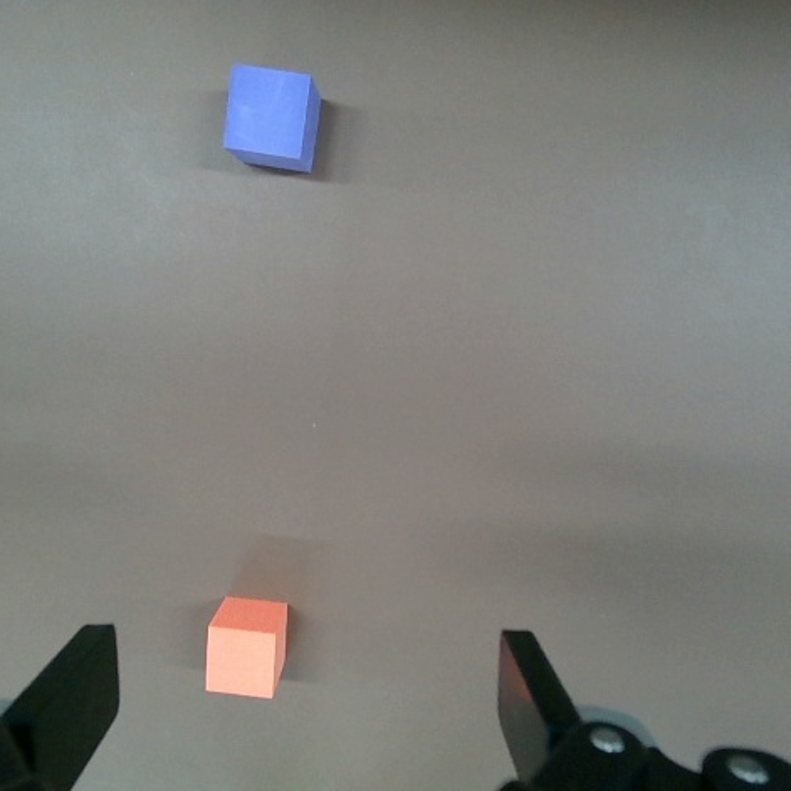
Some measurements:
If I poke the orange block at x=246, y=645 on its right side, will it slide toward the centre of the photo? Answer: no
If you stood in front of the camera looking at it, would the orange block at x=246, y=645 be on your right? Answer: yes
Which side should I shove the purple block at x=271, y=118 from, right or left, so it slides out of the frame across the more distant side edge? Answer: left
